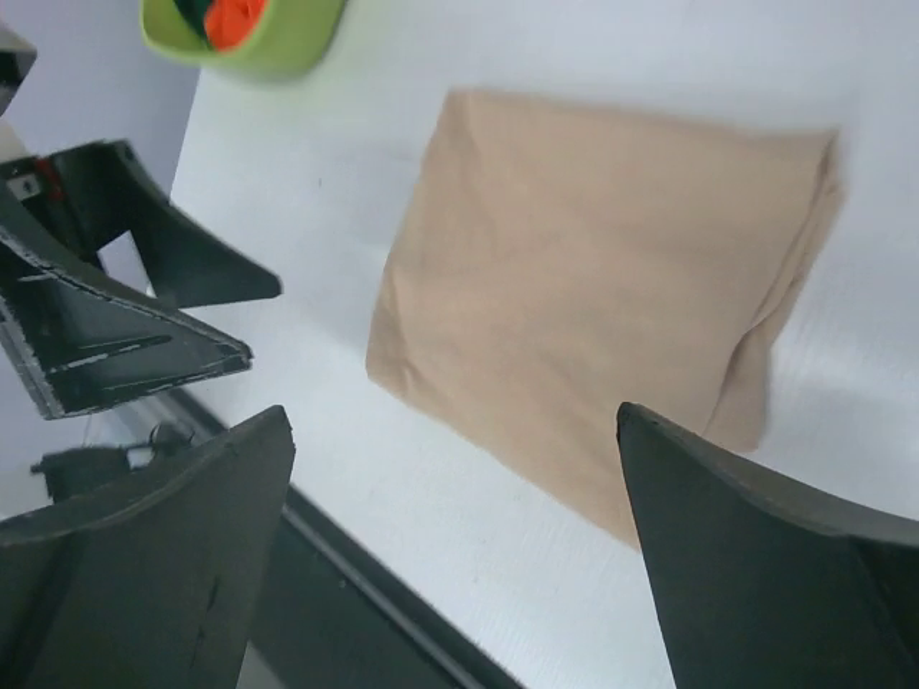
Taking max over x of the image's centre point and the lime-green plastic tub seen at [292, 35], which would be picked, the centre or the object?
the centre
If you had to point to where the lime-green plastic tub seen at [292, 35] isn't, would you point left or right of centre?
right
